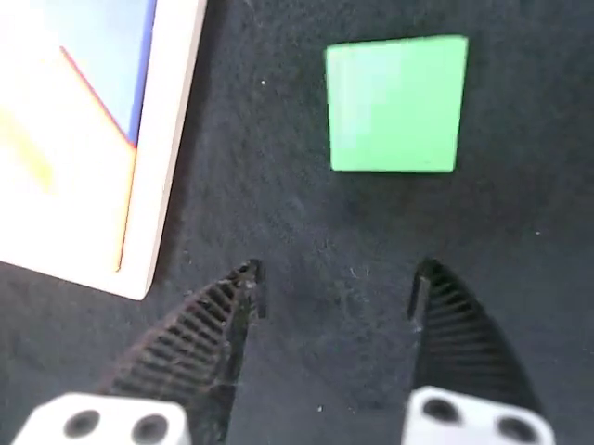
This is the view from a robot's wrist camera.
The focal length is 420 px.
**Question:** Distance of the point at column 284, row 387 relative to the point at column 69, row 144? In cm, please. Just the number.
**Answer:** 13.0

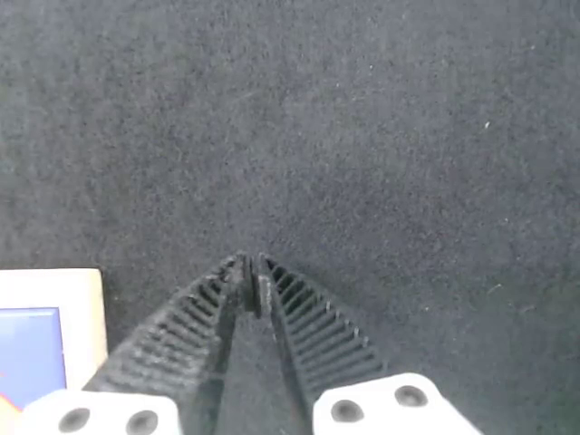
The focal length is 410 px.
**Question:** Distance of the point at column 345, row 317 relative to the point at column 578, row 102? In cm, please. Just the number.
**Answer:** 10.2

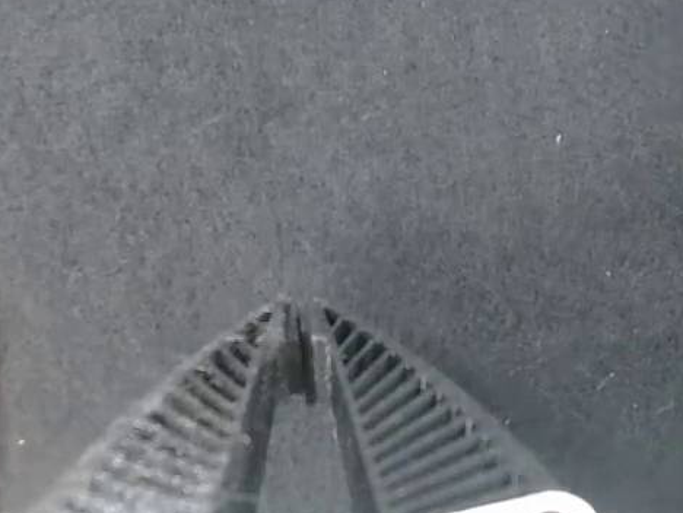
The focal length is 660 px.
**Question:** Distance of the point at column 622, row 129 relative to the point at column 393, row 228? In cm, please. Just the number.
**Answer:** 5.4

